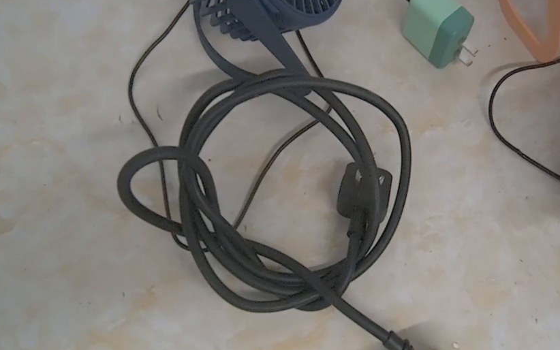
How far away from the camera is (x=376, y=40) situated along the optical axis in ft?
1.197

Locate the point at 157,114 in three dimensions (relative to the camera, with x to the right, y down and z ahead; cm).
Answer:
(-8.6, -4.0, 34.4)

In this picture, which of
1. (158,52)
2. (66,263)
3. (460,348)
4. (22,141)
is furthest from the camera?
(158,52)

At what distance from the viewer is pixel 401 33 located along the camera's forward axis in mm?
367

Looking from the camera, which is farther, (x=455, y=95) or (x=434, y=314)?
(x=455, y=95)

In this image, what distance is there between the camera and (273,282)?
27.7cm

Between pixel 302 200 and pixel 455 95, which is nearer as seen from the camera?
pixel 302 200

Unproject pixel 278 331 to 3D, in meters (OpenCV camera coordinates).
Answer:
(0.001, 0.092, 0.284)

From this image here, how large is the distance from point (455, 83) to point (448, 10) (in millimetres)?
53

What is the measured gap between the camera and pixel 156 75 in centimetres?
35.6

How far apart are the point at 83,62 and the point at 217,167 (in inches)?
5.16

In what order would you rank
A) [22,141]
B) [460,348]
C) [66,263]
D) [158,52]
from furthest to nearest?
[158,52] > [22,141] > [66,263] > [460,348]

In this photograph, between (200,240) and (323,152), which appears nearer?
(200,240)

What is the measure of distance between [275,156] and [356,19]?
133mm

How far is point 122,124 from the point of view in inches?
13.45

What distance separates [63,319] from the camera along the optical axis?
0.957 feet

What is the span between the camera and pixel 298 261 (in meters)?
0.300

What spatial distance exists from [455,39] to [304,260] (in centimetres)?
18.7

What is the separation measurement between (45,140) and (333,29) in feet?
0.742

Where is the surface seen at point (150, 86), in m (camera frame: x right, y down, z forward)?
(-0.093, -0.061, 0.353)

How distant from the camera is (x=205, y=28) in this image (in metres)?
0.372

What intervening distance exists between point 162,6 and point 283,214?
19.1 centimetres

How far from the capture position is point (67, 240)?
311 mm
